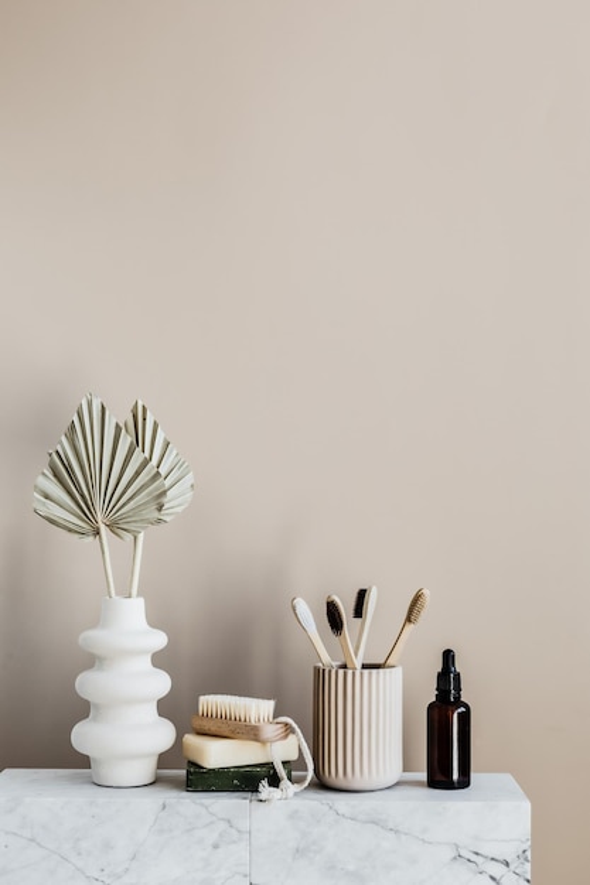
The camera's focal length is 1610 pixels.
distance from camera to the ribbed ceramic cup (feet) = 4
the toothbrush at (408, 625) z-depth (feet) = 4
